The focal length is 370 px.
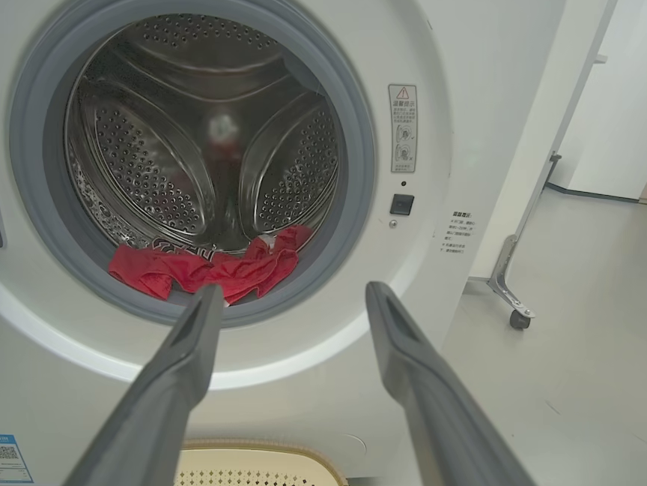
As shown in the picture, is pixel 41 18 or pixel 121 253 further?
pixel 121 253

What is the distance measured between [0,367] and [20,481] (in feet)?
0.659

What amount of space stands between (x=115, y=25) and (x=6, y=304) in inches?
11.38

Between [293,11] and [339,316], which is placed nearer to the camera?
[293,11]

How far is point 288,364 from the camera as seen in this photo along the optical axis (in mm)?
442

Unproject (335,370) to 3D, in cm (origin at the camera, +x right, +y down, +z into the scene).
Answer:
(1.6, 16.3, 46.3)

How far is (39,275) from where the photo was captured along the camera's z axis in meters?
0.337

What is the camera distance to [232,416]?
46.6 cm

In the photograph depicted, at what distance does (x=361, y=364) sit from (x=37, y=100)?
0.438m

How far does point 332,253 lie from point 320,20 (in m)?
0.216

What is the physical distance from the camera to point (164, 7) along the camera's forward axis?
0.282 m

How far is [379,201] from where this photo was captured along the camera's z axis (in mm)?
378

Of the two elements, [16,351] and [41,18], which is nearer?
[41,18]

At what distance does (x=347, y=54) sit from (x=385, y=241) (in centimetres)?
18.4

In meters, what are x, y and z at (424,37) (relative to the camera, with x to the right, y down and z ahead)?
(0.083, -0.170, 0.314)

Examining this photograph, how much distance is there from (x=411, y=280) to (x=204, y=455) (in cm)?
33.7

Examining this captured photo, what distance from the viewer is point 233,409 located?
45.9 cm

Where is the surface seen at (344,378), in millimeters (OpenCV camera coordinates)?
(27, 176, 474)

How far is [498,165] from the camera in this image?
371mm

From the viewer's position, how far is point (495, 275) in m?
1.202

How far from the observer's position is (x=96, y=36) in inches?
10.94
